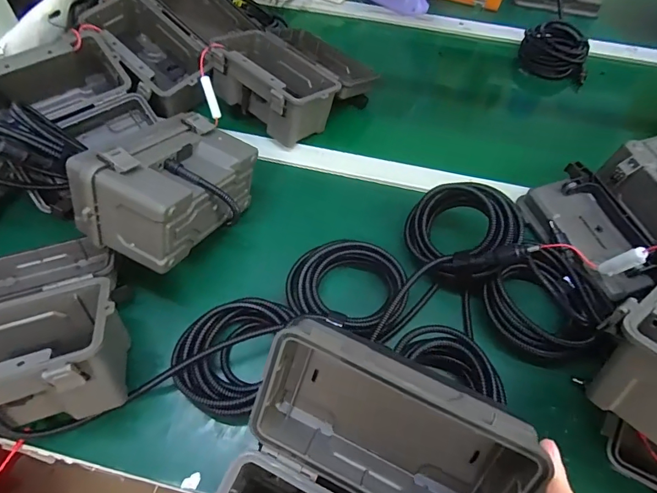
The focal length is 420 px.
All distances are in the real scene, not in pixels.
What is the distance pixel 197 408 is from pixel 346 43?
2.764ft

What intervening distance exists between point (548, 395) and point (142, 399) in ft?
1.335

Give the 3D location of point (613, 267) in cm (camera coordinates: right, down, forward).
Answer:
(29.7, 2.2, 43.4)

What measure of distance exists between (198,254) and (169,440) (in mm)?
201

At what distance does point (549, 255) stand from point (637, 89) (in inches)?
26.97

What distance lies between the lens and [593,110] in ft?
3.134

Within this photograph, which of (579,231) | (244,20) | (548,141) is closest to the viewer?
(579,231)

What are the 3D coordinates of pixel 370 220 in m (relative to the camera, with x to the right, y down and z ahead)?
(0.058, -0.036, 0.583)

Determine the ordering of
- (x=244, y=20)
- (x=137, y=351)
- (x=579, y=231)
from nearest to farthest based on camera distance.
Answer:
1. (x=137, y=351)
2. (x=579, y=231)
3. (x=244, y=20)

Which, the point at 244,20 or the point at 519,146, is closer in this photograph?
the point at 244,20

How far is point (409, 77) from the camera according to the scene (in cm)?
93.0

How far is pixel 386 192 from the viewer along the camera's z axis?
0.577 meters

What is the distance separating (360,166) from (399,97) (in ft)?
1.472

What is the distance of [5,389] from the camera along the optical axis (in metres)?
0.322

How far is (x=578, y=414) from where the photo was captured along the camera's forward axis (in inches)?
16.20

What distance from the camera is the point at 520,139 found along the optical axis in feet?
3.420

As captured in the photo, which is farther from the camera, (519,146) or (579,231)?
(519,146)

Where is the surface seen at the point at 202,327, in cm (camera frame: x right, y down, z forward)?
(-12.6, 8.1, 42.0)

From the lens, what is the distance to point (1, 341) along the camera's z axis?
1.280 feet

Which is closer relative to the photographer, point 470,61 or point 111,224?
point 111,224

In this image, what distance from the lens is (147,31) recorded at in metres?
0.667

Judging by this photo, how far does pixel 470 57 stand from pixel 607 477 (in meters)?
0.862

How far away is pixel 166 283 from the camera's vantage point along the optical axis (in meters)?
0.473
